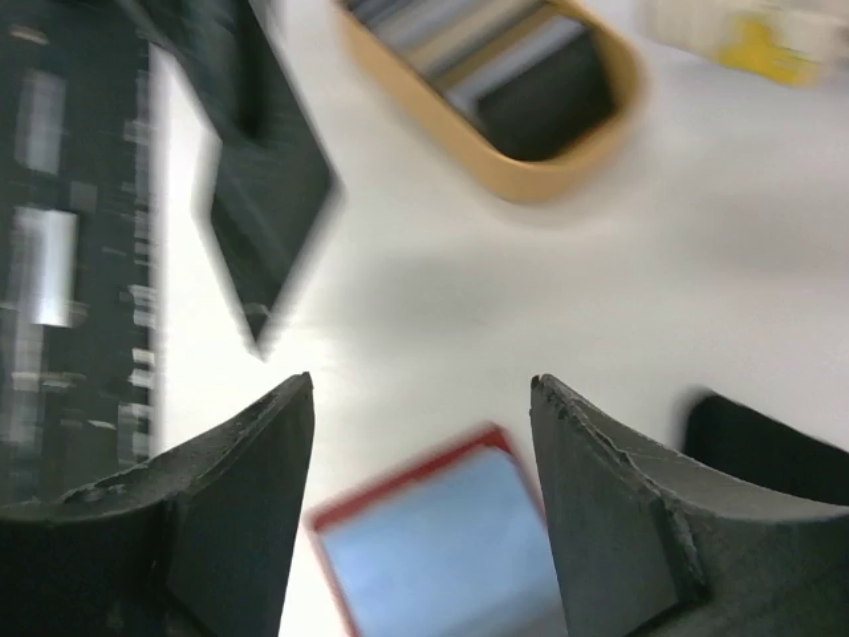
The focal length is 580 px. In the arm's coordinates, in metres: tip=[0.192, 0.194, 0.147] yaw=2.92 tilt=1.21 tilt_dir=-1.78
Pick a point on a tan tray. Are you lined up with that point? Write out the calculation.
Tan tray: pixel (525, 182)
Spot straight below the gripper: (429, 446)
Error right in the picture ≈ 0.049 m
Error up in the picture ≈ 0.128 m
Picture right, in the arm's axes = (cos(yaw), sin(yaw)) = (cos(2.92), sin(2.92)) = (-0.976, 0.220)
Picture up, in the arm's axes = (-sin(yaw), cos(yaw)) = (-0.220, -0.976)
Move = error right × picture right + error up × picture up = 0.049 × (-0.976, 0.220) + 0.128 × (-0.220, -0.976) = (-0.076, -0.114) m
New position = tip + move = (0.192, 0.194) + (-0.076, -0.114) = (0.116, 0.080) m
Distance to move = √((-0.076)² + (-0.114)²) = 0.137 m
Lined up (within 0.02 m)? 0.137 ≥ 0.02, so no
